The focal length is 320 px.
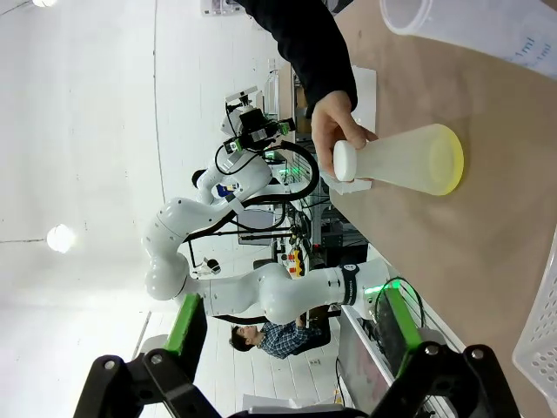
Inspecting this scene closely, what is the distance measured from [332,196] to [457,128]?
0.645m

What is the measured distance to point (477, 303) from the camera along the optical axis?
1.167 feet

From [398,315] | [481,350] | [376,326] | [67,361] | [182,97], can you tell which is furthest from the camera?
[182,97]

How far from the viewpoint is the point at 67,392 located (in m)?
2.215

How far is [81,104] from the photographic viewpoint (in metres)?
4.007

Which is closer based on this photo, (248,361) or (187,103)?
(248,361)

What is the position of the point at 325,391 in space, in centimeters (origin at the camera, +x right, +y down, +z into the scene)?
(40.8, 160.4, 251.8)

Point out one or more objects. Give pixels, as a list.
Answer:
- flask (400, 160)

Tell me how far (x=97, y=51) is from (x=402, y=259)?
5115 mm

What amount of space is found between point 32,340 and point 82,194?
8.199 ft

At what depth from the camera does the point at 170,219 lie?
0.820 m

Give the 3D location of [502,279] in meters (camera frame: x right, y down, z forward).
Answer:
(0.271, 0.080, 0.311)

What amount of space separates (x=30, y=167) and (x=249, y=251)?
12.990 ft

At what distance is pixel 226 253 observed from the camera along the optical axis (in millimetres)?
4390

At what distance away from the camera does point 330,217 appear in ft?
6.833

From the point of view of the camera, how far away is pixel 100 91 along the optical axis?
4.021 meters

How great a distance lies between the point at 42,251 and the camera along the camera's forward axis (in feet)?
14.457

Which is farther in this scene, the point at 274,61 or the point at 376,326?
the point at 274,61
